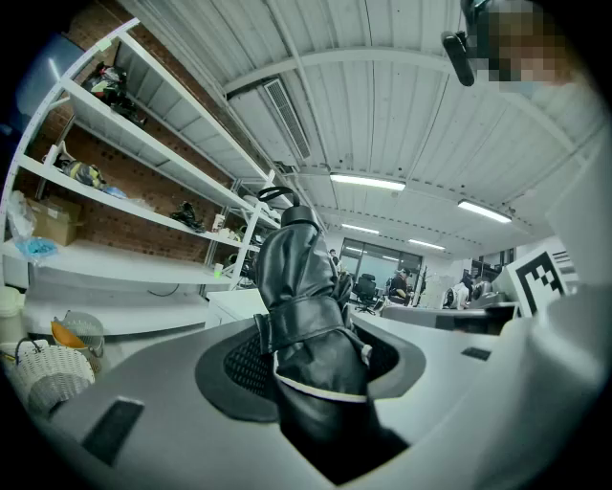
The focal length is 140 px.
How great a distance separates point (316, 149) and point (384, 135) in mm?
1175

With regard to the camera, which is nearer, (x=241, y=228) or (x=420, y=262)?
(x=241, y=228)

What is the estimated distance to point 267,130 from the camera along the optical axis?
1676mm

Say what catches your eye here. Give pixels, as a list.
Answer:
- umbrella [306,316]

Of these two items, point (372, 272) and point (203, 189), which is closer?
point (203, 189)

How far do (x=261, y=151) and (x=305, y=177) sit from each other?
1.388 meters

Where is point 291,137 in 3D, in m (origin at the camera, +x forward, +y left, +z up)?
(1.749, 0.241, 1.490)

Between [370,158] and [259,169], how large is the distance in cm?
178.0

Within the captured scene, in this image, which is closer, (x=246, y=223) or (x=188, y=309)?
(x=188, y=309)

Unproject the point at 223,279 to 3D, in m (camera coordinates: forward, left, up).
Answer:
(1.392, 0.909, -0.388)

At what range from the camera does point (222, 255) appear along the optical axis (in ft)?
6.575

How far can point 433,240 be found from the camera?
375.0 centimetres

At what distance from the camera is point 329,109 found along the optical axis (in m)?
1.456

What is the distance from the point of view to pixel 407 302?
6.378 ft

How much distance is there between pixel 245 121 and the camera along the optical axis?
153.6 cm

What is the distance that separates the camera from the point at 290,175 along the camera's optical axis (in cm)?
280.1

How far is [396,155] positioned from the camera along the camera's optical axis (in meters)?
1.829

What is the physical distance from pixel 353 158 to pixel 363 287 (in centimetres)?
394.9
